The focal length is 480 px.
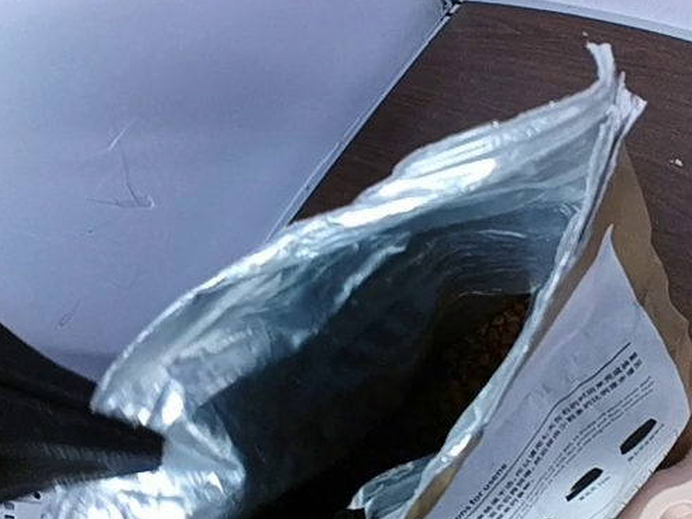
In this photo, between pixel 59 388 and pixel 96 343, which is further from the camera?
pixel 96 343

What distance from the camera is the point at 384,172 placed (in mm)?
529

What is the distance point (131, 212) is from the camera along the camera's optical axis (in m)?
0.495

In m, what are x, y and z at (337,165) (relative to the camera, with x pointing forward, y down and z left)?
(0.575, -0.114, 0.010)

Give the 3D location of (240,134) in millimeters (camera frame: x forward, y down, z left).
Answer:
(548, -148, 126)

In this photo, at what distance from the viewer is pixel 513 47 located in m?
0.523

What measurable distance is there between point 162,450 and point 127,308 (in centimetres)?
48.4

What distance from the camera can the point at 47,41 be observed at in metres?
0.362

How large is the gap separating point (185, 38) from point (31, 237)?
26.3 centimetres

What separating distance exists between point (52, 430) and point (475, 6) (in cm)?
68.8

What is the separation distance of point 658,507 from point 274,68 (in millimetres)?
569

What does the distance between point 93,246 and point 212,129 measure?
0.615 feet

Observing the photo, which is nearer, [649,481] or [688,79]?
[649,481]

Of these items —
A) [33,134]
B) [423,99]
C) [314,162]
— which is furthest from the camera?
[314,162]

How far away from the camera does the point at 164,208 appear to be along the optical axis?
0.520 m

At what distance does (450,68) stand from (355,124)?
14.0 centimetres

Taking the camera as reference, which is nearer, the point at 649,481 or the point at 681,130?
the point at 649,481

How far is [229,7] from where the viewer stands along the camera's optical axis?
0.471 metres

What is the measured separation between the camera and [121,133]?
1.489ft

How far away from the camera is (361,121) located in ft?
1.940

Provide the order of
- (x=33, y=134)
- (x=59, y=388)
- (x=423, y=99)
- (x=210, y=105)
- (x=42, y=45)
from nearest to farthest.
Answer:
1. (x=59, y=388)
2. (x=42, y=45)
3. (x=33, y=134)
4. (x=210, y=105)
5. (x=423, y=99)

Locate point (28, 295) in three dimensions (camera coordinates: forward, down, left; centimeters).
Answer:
(44.2, 3.7, 34.5)

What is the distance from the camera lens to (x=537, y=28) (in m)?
0.518
